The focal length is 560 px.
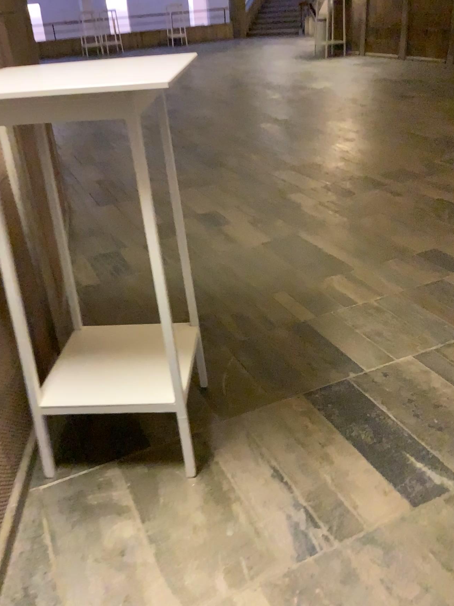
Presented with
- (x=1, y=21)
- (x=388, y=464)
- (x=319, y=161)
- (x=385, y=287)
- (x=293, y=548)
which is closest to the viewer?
(x=293, y=548)

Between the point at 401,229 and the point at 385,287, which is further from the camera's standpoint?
the point at 401,229

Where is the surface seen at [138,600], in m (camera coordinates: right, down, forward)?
(-0.22, 0.75, 1.40)

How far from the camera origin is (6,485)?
166cm

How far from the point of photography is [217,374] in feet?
7.25

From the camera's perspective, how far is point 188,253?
3255 millimetres

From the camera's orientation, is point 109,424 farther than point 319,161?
No

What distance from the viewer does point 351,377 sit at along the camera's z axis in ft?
7.08

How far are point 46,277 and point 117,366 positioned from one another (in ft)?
1.75

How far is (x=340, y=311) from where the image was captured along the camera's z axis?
8.50ft

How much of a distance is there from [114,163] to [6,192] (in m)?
2.94

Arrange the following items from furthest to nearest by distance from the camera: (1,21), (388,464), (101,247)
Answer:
(101,247) > (1,21) > (388,464)

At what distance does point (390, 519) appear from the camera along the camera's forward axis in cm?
157

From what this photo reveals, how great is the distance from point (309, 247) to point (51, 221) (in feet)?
5.73

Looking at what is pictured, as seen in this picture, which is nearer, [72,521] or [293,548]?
[293,548]

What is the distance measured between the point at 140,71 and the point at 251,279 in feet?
5.38

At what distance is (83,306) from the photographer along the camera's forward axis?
277cm

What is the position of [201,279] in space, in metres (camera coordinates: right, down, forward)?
(-0.14, -0.12, 2.95)

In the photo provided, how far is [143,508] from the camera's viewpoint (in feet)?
5.43

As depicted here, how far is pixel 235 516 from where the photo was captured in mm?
1612

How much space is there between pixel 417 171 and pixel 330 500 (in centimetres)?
329

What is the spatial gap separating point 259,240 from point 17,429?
76.8 inches

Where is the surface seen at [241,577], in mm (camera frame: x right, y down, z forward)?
(35, 706, 1447)
